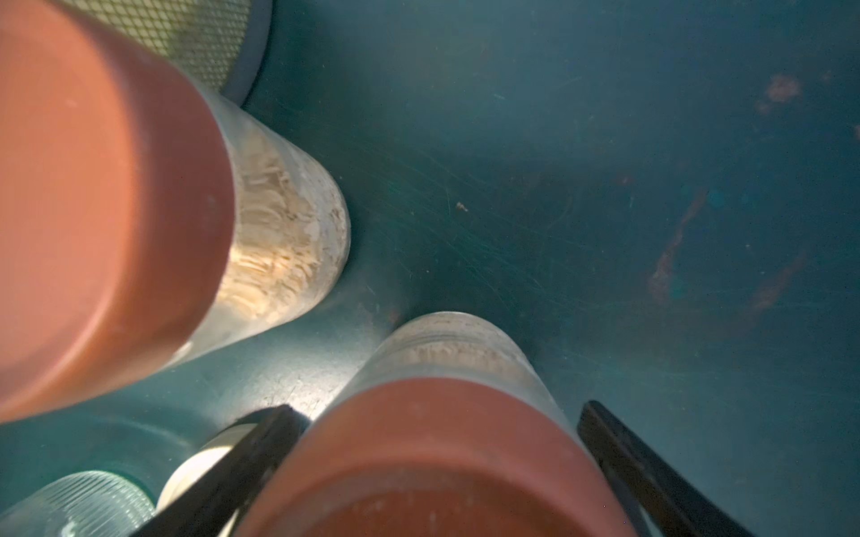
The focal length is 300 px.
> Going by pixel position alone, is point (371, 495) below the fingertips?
Yes.
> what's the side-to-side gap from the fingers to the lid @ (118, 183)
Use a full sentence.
I need to move sideways to line up with the lid @ (118, 183), and the move is 0.06 metres left.
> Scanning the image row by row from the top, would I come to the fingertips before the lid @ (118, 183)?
No.
